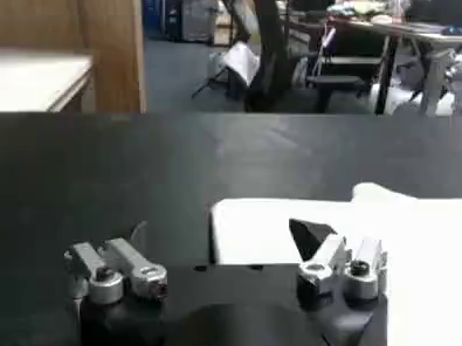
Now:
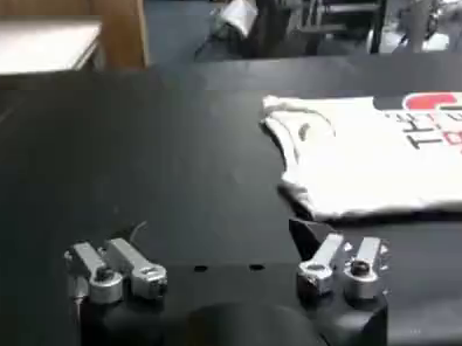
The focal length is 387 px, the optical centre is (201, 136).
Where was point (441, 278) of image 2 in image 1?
out of view
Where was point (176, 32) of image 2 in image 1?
[173, 73]
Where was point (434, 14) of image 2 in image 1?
[447, 72]
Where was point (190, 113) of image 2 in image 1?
[201, 191]
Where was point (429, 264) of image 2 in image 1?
out of view
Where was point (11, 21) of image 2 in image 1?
out of view
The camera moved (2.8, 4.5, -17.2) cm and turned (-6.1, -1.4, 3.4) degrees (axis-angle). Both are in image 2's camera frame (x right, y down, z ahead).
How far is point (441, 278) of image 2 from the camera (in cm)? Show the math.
Match in image 1: out of view, so can't triangulate
Estimated depth ≈ 27.5 cm
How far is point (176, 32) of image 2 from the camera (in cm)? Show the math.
Match in image 1: (173, 73)
Lens distortion: small
With the camera's turn undone = (173, 73) rotated by (6.1, 1.4, -3.4) degrees = (177, 32)
Shift in x = 177 - 176 = 1 px, too small to triangulate
Estimated depth ≈ 443.7 cm
